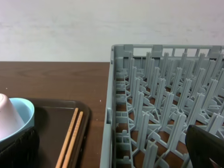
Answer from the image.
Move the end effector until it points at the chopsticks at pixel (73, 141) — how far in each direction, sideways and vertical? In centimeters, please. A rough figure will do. 7 centimeters left, 14 centimeters down
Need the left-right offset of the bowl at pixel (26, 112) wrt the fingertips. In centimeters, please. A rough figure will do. 17 centimeters left
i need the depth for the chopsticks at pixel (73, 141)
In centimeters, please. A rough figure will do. approx. 28 centimeters
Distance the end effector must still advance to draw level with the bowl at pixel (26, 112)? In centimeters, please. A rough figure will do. approx. 19 centimeters
